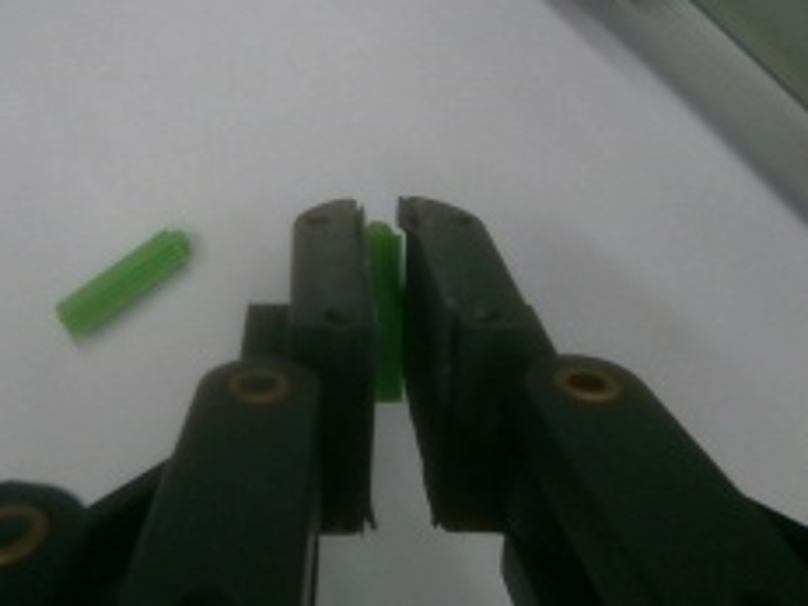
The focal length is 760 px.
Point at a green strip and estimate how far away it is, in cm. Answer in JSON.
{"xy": [120, 285], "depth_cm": 13.2}
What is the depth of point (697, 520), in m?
0.05
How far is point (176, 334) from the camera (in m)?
0.13
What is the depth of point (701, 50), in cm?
13.9
